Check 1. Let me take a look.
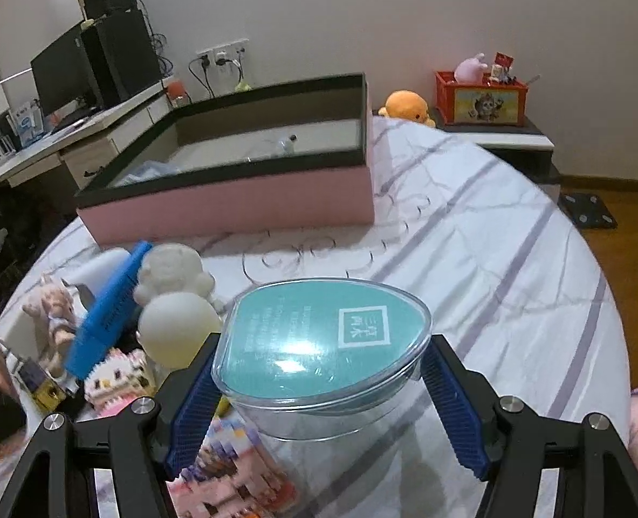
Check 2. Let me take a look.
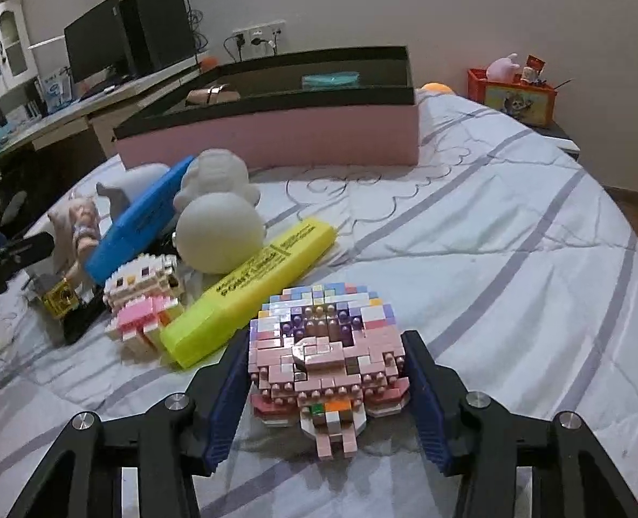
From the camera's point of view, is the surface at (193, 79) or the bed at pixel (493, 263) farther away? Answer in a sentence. Given the bed at pixel (493, 263) and the surface at (193, 79), the farther one from the lens is the surface at (193, 79).
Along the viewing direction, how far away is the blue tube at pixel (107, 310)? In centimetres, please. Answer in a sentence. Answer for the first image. In camera coordinates, the blue tube at pixel (107, 310) has a depth of 16.9 centimeters.
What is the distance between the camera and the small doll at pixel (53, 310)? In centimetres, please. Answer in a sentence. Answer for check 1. The small doll at pixel (53, 310) lies at roughly 17.3 centimeters from the camera.
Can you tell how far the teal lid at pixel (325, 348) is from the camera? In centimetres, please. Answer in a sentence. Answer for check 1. The teal lid at pixel (325, 348) lies at roughly 9.4 centimeters from the camera.
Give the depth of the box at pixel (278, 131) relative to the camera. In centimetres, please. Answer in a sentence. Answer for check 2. The box at pixel (278, 131) is at a depth of 23.0 centimeters.
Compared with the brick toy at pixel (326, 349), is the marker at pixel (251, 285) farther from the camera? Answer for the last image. Yes
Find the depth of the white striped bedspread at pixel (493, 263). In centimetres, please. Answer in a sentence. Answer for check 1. Measured from the camera, the white striped bedspread at pixel (493, 263) is 17.9 centimeters away.
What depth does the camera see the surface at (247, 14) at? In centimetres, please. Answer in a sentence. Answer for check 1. The depth at the surface at (247, 14) is 101.2 centimeters.
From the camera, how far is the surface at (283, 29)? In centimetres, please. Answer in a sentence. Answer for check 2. The z-distance from the camera to the surface at (283, 29) is 110.4 centimeters.
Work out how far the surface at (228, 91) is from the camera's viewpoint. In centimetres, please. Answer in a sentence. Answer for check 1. The camera's distance to the surface at (228, 91) comes out to 124.5 centimeters.
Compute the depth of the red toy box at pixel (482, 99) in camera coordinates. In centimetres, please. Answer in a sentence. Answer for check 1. The red toy box at pixel (482, 99) has a depth from the camera of 94.7 centimeters.
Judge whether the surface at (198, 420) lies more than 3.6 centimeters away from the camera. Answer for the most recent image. Yes
